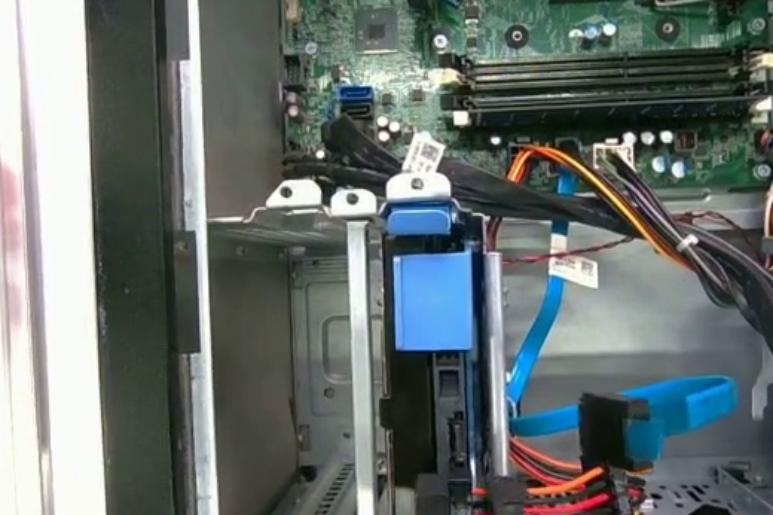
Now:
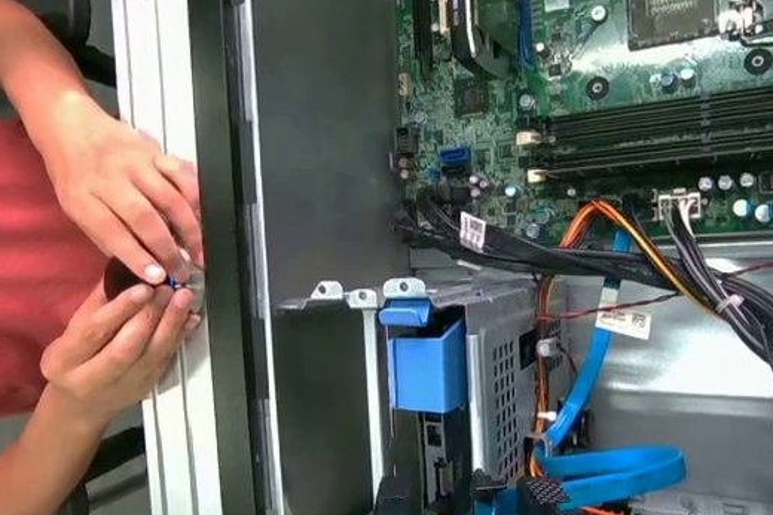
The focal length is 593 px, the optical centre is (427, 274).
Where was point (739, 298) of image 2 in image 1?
[695, 238]
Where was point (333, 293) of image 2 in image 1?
[305, 197]
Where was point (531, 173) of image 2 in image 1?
[457, 115]
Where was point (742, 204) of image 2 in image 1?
[660, 161]
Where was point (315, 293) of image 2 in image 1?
[274, 199]
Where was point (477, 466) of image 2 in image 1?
[496, 423]
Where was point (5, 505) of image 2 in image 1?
out of view
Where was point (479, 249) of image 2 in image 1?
hidden
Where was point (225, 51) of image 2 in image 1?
out of view
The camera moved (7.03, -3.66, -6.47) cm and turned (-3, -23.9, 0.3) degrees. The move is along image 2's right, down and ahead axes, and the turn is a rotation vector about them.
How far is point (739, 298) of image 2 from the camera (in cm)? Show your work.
Match in image 1: (695, 238)
Lens distortion: small
Corrected for the turn = (695, 238) rotated by (3, 23.9, -0.3) degrees = (1094, 184)
Disparity in x = 1094 - 739 = 355 px
Pixels from centre = 1094 - 427 = 667 px
Depth = (focal length * move right - pixels from centre * move ahead) / disparity = (593 * 7.03 - 667 * (-6.47)) / 355 = (4168.79 - (-4315.49)) / 355 = 8484.28 / 355 = 23.9 cm
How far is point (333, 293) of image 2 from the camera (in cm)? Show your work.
Match in image 1: (305, 197)
Lens distortion: small
Corrected for the turn = (305, 197) rotated by (3, 23.9, -0.3) degrees = (556, 165)
Disparity in x = 556 - 333 = 223 px
Pixels from centre = 556 - 427 = 129 px
Depth = (focal length * move right - pixels from centre * move ahead) / disparity = (593 * 7.03 - 129 * (-6.47)) / 223 = (4168.79 - (-834.63)) / 223 = 5003.42 / 223 = 22.4 cm
